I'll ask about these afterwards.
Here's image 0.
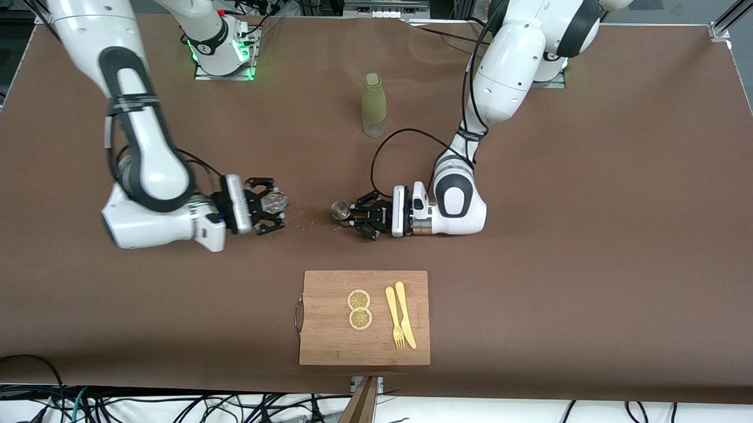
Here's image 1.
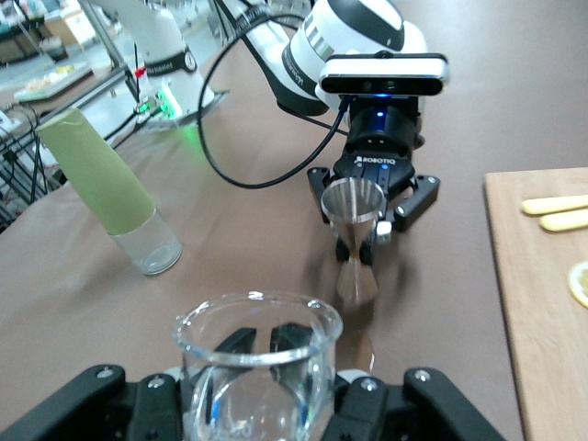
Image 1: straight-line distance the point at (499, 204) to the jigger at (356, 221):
257 mm
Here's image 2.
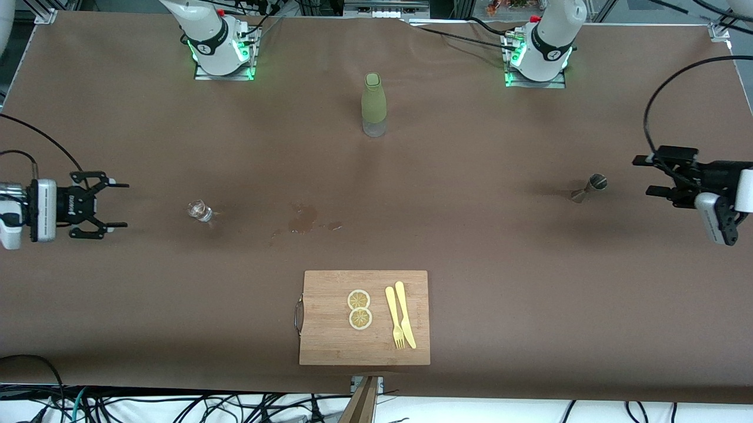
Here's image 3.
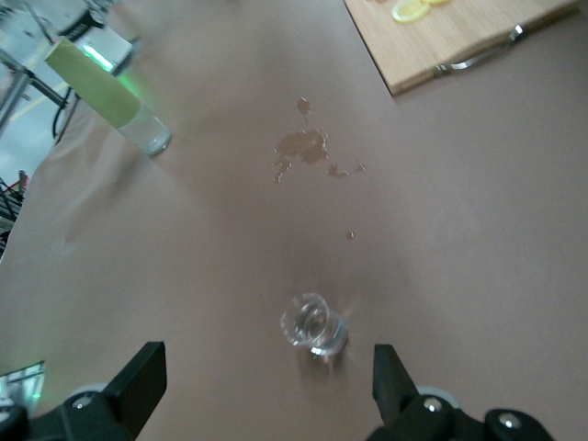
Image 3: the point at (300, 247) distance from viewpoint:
449 mm
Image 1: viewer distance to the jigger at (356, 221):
263 mm
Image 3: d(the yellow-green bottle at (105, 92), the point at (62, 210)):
321 mm
